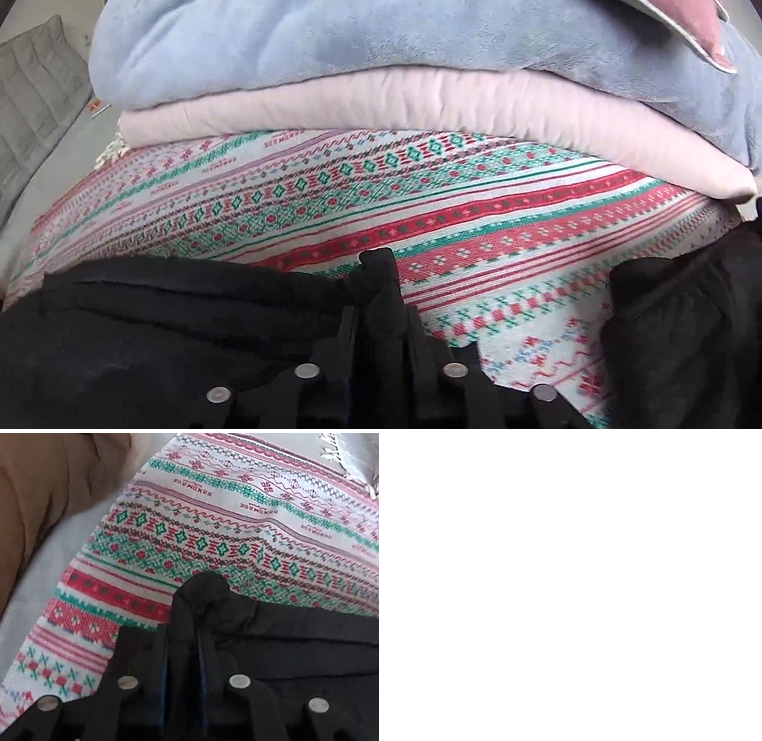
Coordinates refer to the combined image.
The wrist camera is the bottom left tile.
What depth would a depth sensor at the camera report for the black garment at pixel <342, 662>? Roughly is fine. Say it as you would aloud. one hundred sixty-two millimetres
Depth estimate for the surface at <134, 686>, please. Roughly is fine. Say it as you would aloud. seventy-four millimetres
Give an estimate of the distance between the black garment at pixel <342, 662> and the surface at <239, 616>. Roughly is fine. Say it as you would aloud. ninety-two millimetres
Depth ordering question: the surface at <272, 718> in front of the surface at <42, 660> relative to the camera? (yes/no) yes
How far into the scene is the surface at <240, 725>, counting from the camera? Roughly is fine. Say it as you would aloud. sixty-six millimetres
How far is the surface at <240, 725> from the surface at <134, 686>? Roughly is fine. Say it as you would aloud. thirty-four millimetres
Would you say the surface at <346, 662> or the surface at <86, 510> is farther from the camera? the surface at <86, 510>
